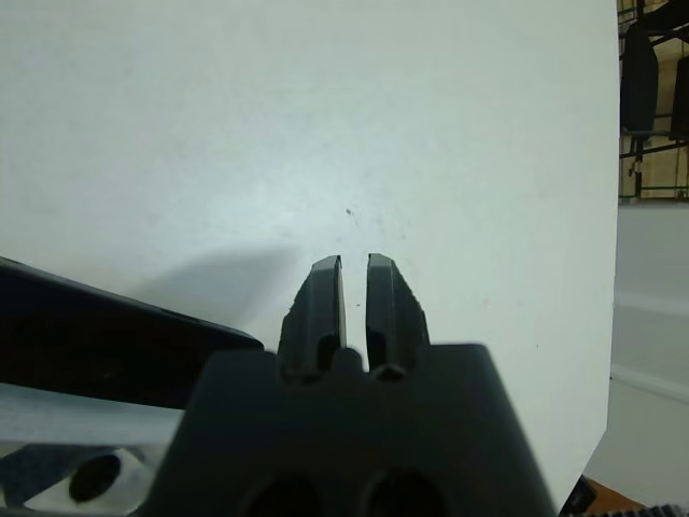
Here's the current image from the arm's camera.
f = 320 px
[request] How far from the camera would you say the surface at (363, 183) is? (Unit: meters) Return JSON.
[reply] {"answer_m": 0.158}
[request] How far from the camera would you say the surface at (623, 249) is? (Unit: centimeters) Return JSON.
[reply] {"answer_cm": 206.8}
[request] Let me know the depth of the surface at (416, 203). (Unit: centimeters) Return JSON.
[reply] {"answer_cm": 18.3}
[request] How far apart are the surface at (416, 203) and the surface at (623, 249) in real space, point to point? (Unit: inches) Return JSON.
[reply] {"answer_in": 100.5}
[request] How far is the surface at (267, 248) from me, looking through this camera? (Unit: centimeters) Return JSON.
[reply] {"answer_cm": 13.3}
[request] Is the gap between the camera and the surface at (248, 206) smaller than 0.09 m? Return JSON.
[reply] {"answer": false}
